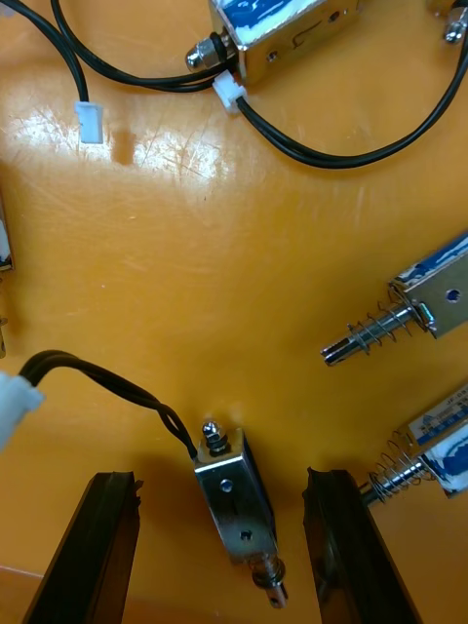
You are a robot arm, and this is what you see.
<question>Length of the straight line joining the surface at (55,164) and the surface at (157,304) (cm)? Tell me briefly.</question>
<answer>That's roughly 4.5 centimeters.</answer>
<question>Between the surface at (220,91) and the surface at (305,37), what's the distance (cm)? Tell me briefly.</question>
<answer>Straight line: 2.1 centimeters.</answer>
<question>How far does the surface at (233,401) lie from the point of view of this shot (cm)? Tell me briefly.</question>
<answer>Somewhere near 10.7 centimeters.</answer>
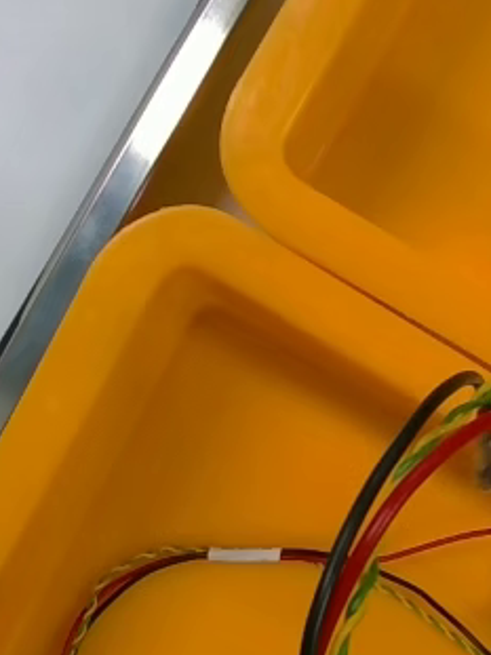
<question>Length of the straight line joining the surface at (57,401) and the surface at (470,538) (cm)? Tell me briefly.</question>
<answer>That's roughly 14.2 centimeters.</answer>
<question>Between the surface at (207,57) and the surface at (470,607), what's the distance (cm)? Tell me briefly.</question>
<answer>Straight line: 19.0 centimeters.</answer>
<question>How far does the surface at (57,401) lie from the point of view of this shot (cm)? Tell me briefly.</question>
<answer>Somewhere near 21.1 centimeters.</answer>
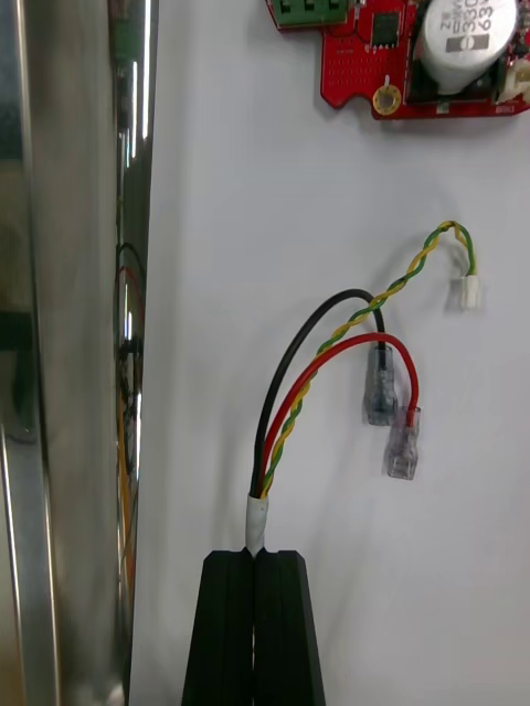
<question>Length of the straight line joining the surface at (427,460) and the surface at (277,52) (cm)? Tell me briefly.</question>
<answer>That's roughly 11.6 centimeters.</answer>
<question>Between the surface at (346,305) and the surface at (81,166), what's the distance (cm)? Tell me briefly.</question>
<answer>Straight line: 7.2 centimeters.</answer>
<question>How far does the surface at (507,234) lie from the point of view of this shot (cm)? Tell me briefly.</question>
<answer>Somewhere near 10.9 centimeters.</answer>
